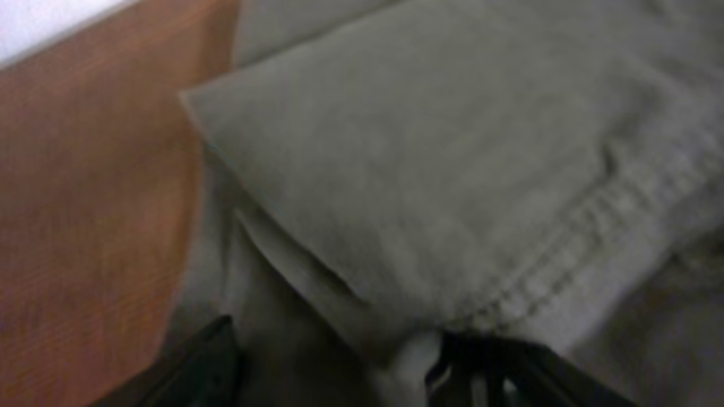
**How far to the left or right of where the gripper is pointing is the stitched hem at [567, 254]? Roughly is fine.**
right: 62 mm

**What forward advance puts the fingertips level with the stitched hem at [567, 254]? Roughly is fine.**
21 mm

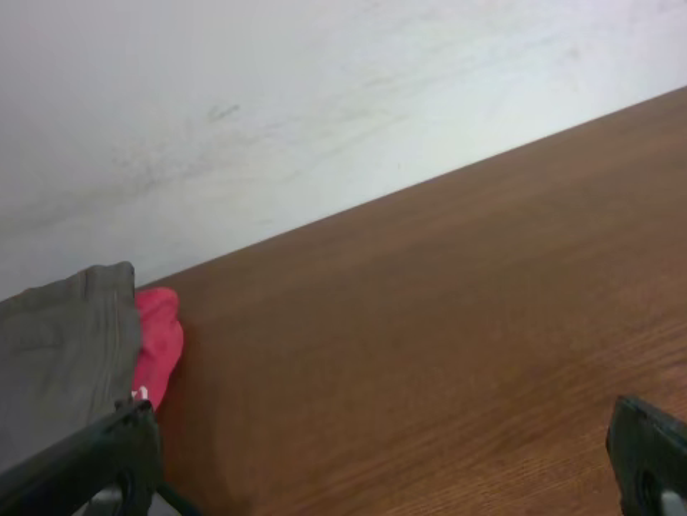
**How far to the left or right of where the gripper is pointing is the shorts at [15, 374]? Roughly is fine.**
left: 306 mm

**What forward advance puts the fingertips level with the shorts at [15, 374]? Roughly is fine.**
225 mm

